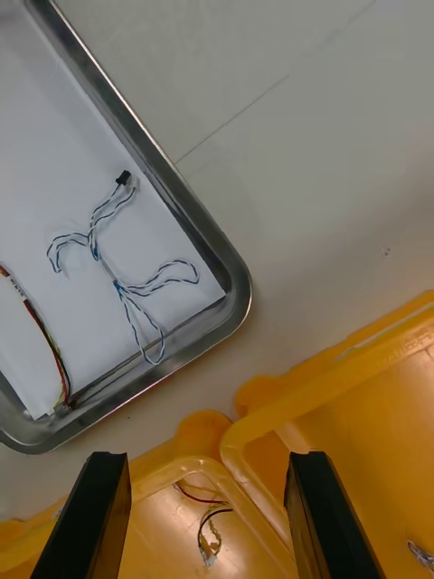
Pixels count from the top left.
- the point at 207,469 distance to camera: 234 millimetres
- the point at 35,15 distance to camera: 244 millimetres
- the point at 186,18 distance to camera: 234 millimetres
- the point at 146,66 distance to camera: 245 millimetres
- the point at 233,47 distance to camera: 234 millimetres
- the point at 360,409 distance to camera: 280 millimetres
